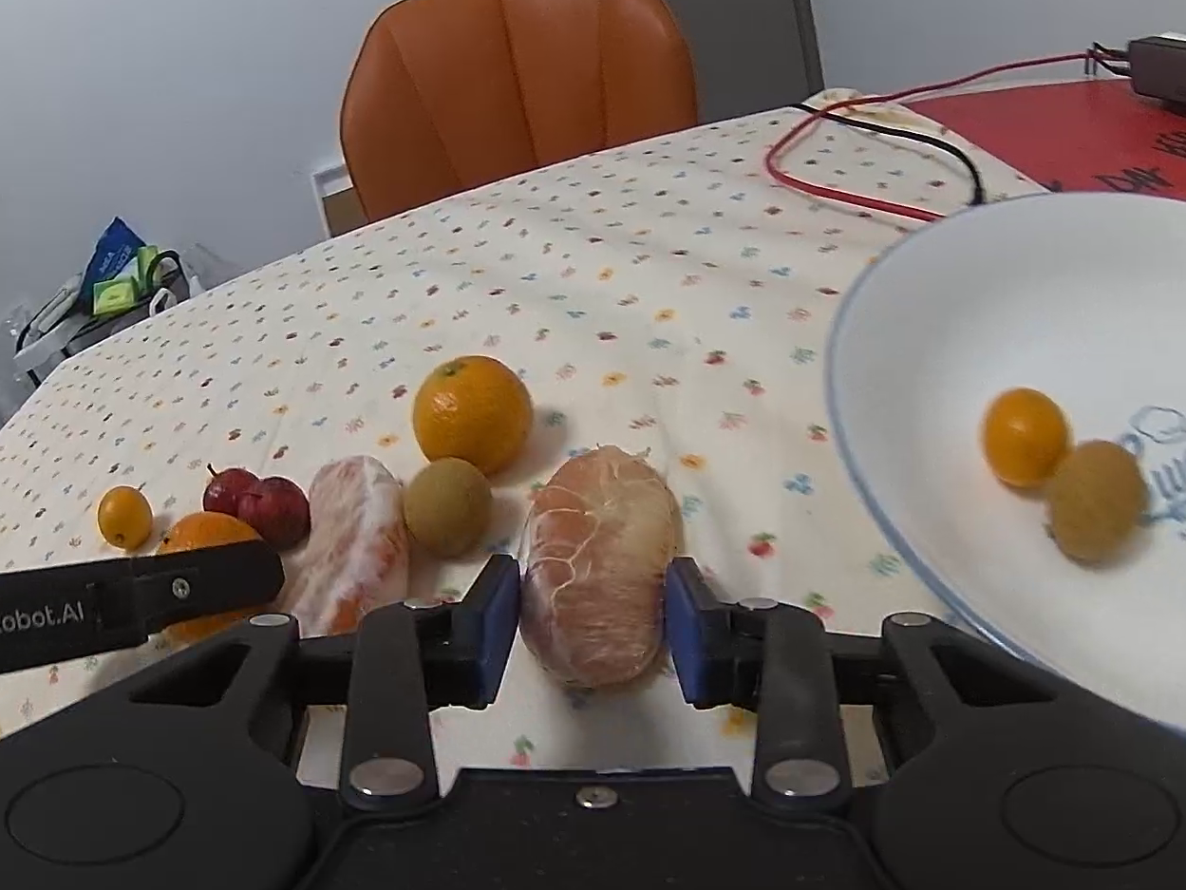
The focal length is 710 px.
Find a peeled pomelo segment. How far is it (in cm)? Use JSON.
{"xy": [600, 533], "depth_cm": 13.5}
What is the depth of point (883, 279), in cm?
19.5
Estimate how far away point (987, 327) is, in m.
0.20
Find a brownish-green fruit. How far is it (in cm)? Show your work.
Pixel: (446, 503)
Opposite edges: (415, 539), (481, 473)
Size in pixels = √((481 − 415)² + (539 − 473)²) = 93 px
Actual size ≈ 2.7 cm
Distance from the camera = focal length × actual size / size in pixels = 710 × 2.7 / 93 = 20.6 cm
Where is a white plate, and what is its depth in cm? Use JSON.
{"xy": [1180, 331], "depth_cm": 17.6}
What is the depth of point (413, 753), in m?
0.06
